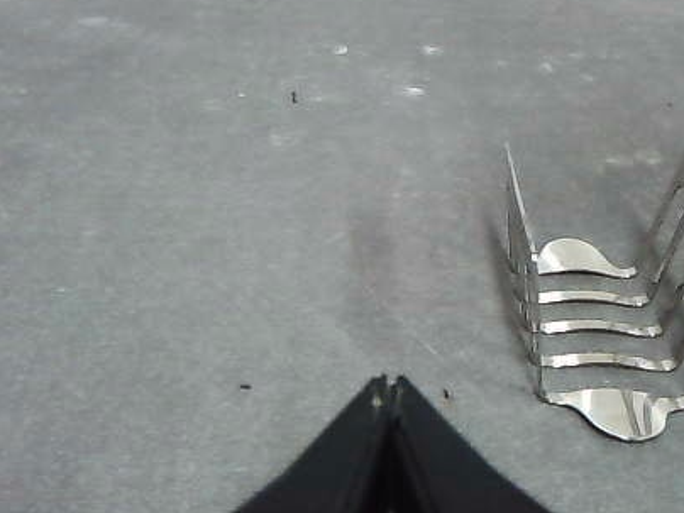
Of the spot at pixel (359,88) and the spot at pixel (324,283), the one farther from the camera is the spot at pixel (359,88).
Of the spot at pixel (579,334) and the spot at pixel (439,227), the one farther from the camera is the spot at pixel (439,227).
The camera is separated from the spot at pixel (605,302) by 31.6cm.
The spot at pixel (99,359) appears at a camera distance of 29.4cm.
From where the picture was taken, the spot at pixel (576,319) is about 30.7cm away.
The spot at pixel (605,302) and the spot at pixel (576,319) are 1.8cm apart.
